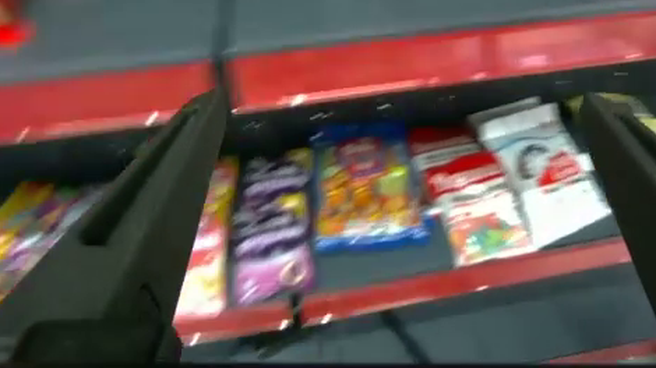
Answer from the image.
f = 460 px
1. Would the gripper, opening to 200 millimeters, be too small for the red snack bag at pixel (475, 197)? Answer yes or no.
No
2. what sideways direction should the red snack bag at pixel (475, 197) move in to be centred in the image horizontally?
left
